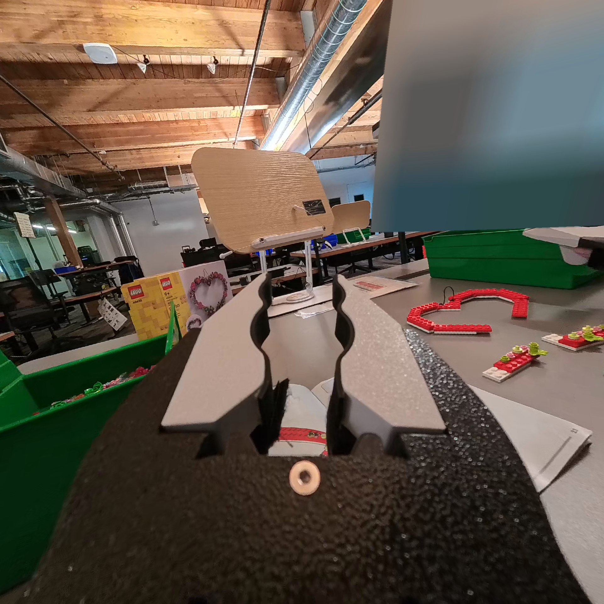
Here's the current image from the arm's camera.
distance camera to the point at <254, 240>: 55.1 cm
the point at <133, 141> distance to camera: 468.4 cm
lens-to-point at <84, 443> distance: 14.2 cm
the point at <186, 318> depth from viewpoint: 49.3 cm
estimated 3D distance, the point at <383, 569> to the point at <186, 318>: 51.2 cm
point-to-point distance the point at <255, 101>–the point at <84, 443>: 523.9 cm
